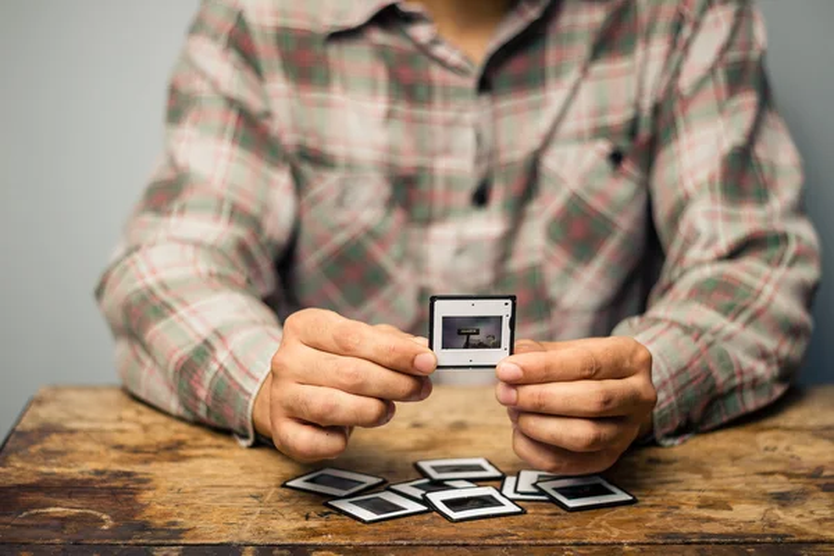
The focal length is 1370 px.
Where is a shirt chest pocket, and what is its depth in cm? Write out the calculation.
Location: (590, 223)
Edge pixels: (585, 310), (594, 141)
Size in pixels = sqrt((594 - 585)**2 + (310 - 141)**2) = 169 px
Actual size ~ 13.5 cm
Depth = focal length * actual size / size in pixels = 1370 * 13.5 / 169 = 109.4 cm
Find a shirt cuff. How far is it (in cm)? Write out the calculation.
Location: (663, 377)
Edge pixels: (652, 323), (679, 444)
Size in pixels = sqrt((679 - 652)**2 + (444 - 323)**2) = 124 px
Actual size ~ 7.8 cm
Depth = focal length * actual size / size in pixels = 1370 * 7.8 / 124 = 86.2 cm
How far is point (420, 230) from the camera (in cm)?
108.5
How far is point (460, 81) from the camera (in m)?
1.074
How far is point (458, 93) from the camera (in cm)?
107.6
